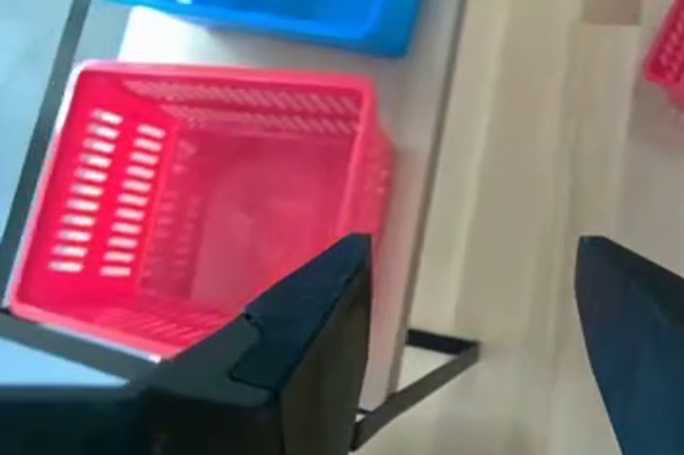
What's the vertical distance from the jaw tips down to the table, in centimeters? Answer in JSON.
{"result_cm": 29.7}

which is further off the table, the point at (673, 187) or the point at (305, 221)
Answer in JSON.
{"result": "point at (305, 221)"}

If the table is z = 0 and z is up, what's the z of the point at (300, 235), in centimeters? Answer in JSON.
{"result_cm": 14.5}

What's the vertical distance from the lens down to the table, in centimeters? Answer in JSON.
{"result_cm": 40.5}

